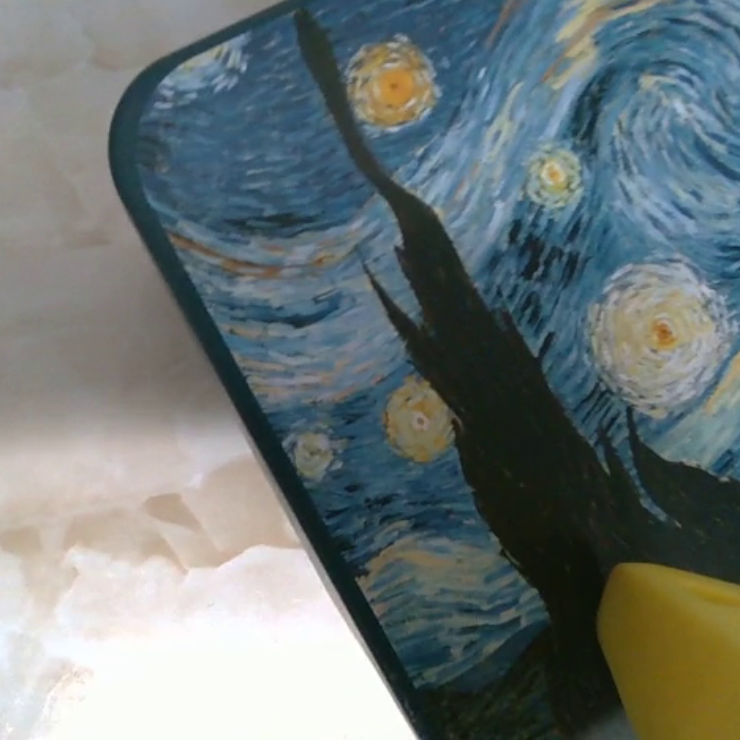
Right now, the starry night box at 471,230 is 60 mm from the gripper tips.
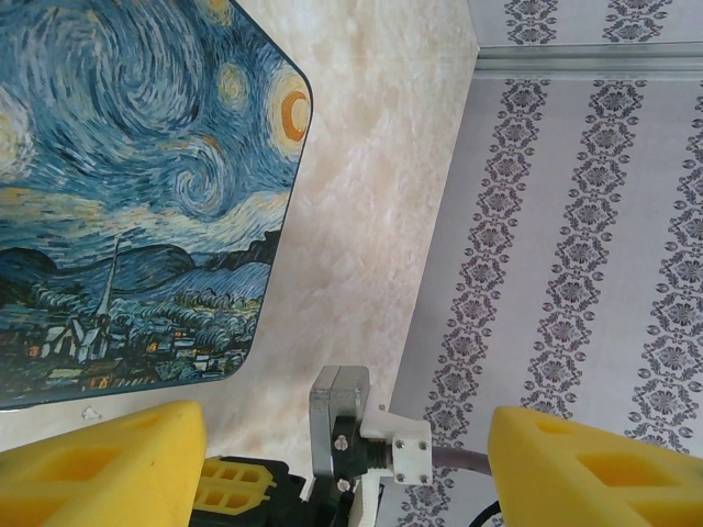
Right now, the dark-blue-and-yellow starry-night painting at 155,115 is 98 mm from the gripper tips.
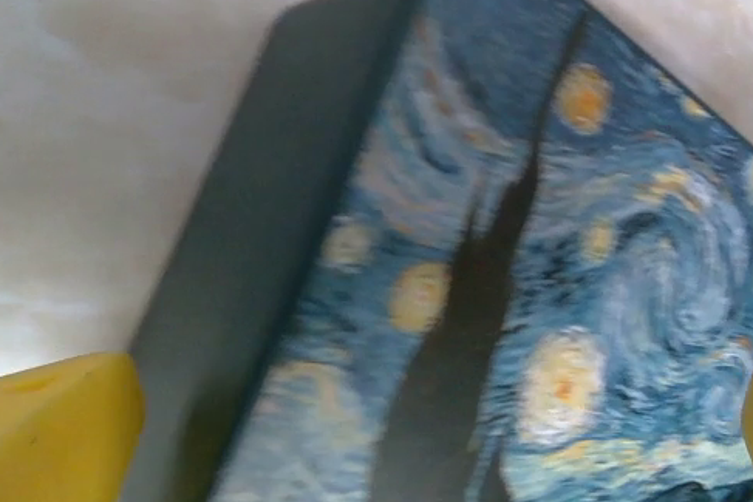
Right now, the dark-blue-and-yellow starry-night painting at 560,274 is 32 mm from the gripper tips.
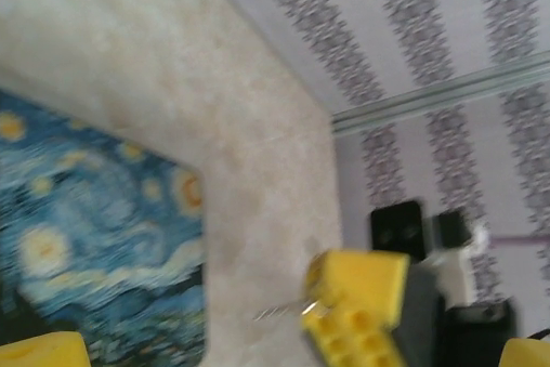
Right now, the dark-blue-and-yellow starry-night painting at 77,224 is 150 mm from the gripper tips.
